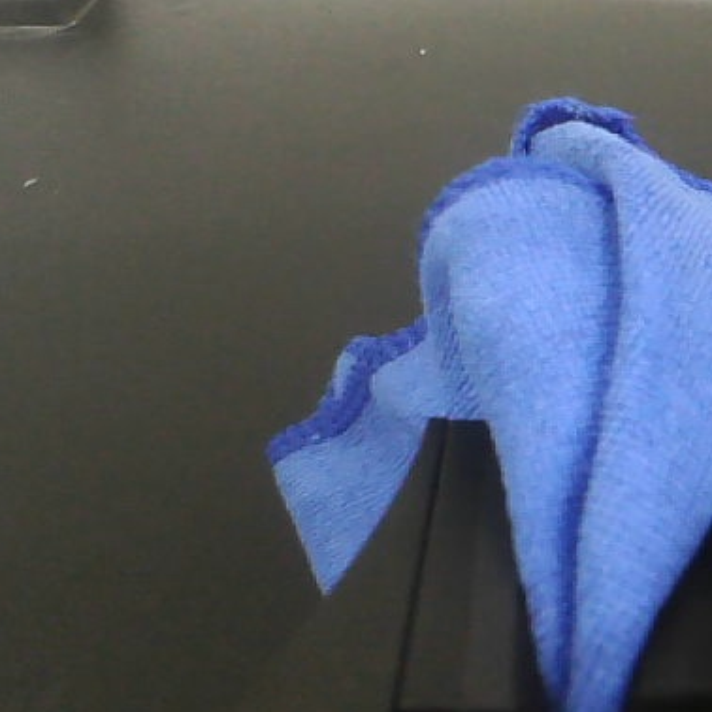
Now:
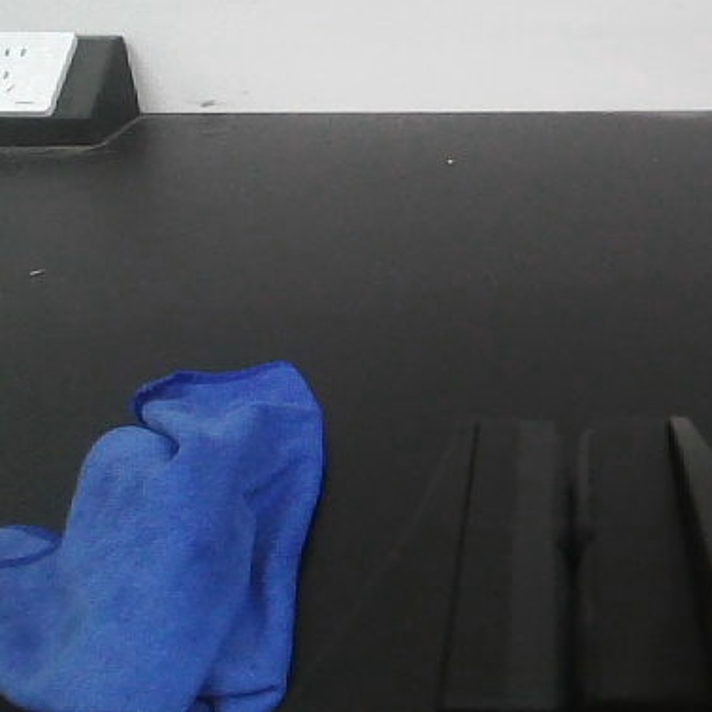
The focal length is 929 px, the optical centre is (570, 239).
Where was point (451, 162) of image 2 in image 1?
[423, 53]
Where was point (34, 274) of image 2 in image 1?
[29, 181]
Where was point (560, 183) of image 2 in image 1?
[533, 79]
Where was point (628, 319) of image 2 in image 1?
hidden
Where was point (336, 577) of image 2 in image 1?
hidden
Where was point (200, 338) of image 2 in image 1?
[200, 256]
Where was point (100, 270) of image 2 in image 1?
[93, 178]
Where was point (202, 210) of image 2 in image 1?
[183, 107]
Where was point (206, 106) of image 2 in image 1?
out of view
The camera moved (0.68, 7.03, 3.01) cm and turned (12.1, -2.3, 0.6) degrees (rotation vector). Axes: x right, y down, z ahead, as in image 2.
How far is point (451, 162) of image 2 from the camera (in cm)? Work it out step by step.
Match in image 1: (423, 53)
Lens distortion: small
Without the rotation = (423, 53) rotated by (-12.1, 2.3, -0.6) degrees = (463, 253)
Shift in y = 253 - 162 = 91 px
Pixels from centre = 253 - 239 = 14 px
Depth = (focal length * move down - pixels from centre * move ahead) / shift = (929 * 7.03 - 14 * 3.01) / 91 = (6530.87 - 42.14) / 91 = 6488.73 / 91 = 71.3 cm
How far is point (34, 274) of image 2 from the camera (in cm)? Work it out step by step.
Match in image 1: (29, 181)
Lens distortion: small
Without the rotation = (29, 181) rotated by (-12.1, 2.3, -0.6) degrees = (73, 383)
Shift in y = 383 - 274 = 109 px
Pixels from centre = 383 - 239 = 144 px
Depth = (focal length * move down - pixels from centre * move ahead) / shift = (929 * 7.03 - 144 * 3.01) / 109 = (6530.87 - 433.44) / 109 = 6097.43 / 109 = 55.9 cm
